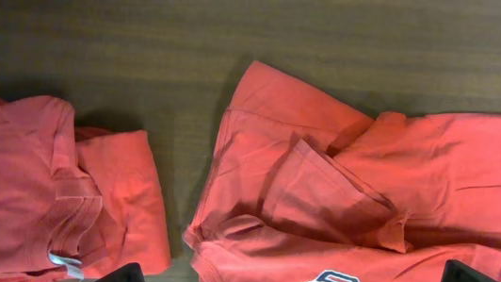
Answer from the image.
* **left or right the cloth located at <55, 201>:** Left.
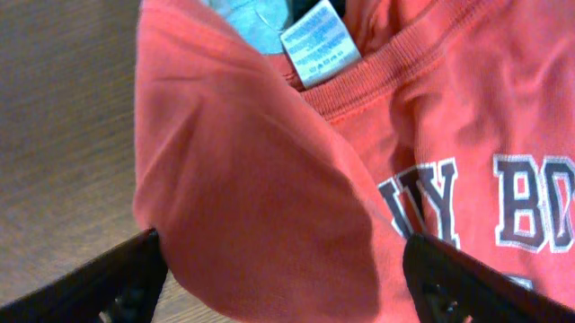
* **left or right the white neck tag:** Right.
